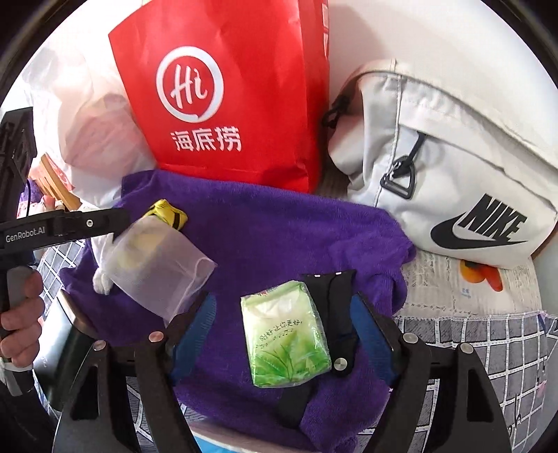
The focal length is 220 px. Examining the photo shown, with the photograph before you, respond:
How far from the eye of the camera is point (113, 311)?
0.170m

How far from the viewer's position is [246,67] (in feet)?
0.438

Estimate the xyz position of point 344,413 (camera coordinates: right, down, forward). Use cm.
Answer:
(4.0, 11.5, 10.1)

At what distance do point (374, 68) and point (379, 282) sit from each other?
0.597 ft

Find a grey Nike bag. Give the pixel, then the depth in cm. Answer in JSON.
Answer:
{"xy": [453, 157], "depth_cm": 13.0}

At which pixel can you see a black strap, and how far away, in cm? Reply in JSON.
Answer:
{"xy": [335, 314], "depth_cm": 16.8}

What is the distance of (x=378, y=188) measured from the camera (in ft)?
0.617

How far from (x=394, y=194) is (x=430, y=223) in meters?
0.047

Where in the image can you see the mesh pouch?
[157, 268]

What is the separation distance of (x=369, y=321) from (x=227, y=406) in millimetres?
127

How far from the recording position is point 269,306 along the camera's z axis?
0.155 metres

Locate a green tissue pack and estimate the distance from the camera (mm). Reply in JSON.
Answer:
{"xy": [286, 335], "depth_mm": 143}

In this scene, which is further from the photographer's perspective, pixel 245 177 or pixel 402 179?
pixel 245 177

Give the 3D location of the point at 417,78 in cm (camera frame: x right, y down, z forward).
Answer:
(10.7, -12.7, 11.0)

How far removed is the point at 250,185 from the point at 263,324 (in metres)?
0.147

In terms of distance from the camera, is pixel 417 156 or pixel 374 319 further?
pixel 417 156

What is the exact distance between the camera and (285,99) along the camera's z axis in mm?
153

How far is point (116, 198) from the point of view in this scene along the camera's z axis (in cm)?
26.1

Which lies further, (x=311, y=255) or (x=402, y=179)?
(x=311, y=255)

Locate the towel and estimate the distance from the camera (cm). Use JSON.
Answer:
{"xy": [279, 230], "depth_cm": 22.8}

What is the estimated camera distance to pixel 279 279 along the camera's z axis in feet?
0.647

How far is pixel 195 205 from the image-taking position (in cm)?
24.8
